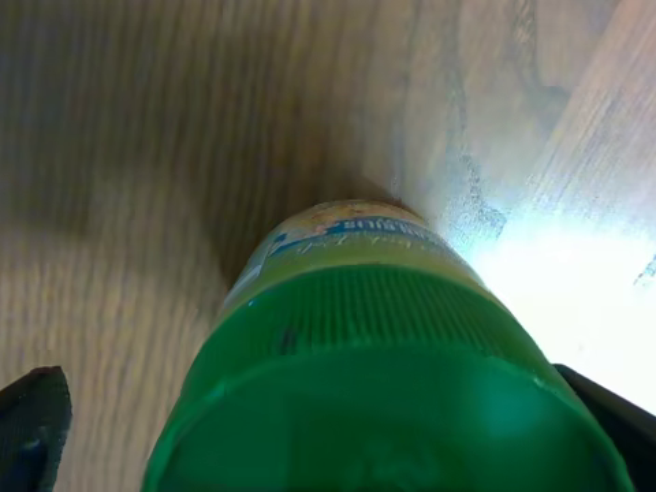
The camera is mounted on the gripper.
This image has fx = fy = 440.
The difference in camera distance, the point at (x=85, y=414) minus the point at (x=416, y=75), is 3.2 cm.
The segment joining the point at (x=126, y=268) and the point at (x=416, y=75) has a length of 10.3 cm.
As far as I can tell, the point at (x=271, y=187) is 12.8 cm from the camera.
